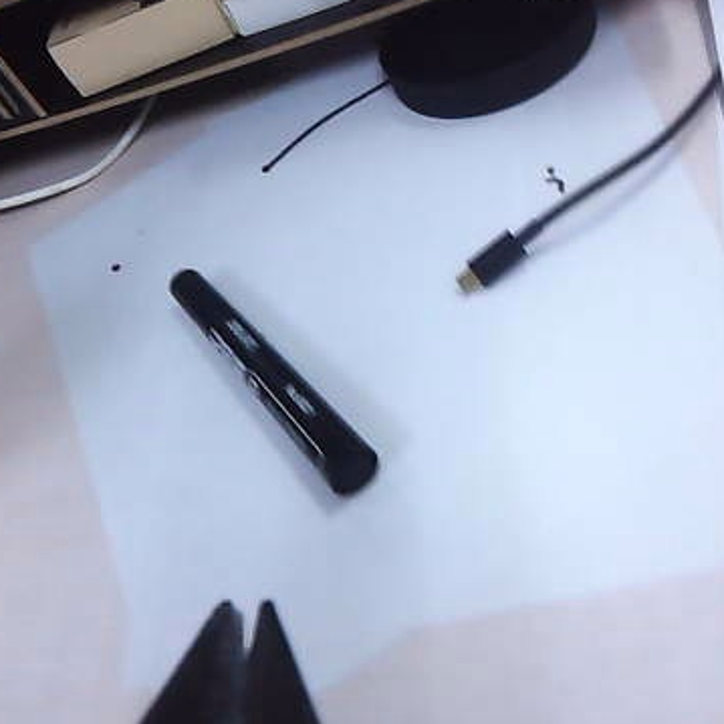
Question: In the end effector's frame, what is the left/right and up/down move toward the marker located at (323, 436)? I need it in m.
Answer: Right by 0.001 m, then down by 0.121 m.

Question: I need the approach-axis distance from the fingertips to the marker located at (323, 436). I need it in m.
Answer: 0.158 m.

